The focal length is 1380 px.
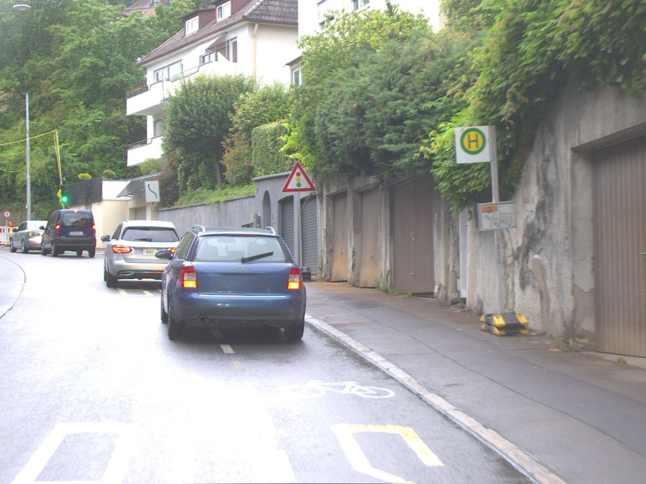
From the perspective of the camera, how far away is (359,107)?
77.5ft

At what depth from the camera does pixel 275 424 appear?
10436 millimetres

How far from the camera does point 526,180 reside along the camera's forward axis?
58.9 feet

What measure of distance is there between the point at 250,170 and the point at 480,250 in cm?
2836

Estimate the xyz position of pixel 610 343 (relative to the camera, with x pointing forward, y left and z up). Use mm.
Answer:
(15576, -3223, -1136)

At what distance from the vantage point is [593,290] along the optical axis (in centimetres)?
1581

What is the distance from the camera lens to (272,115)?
49.4 m

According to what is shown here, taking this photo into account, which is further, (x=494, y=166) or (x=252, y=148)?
(x=252, y=148)

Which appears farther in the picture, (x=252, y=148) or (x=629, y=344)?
(x=252, y=148)

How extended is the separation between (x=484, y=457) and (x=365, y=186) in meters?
21.1

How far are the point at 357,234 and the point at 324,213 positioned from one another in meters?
4.05

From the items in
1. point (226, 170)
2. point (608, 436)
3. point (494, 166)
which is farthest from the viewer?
point (226, 170)

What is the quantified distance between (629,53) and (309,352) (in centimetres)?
548

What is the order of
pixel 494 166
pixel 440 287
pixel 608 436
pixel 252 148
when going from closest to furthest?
pixel 608 436, pixel 494 166, pixel 440 287, pixel 252 148

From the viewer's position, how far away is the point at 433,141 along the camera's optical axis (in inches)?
844

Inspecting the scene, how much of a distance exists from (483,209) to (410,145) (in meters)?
1.96

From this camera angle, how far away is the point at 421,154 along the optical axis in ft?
70.7

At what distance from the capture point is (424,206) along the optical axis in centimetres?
2492

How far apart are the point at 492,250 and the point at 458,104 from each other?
95.4 inches

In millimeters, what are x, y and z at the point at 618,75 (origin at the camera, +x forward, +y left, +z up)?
(13994, -2977, 1669)

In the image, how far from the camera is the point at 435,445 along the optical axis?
31.1 feet

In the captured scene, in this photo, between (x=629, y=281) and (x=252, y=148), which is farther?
(x=252, y=148)

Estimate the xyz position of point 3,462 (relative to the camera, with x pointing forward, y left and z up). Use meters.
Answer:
(8.68, 2.01, -1.38)
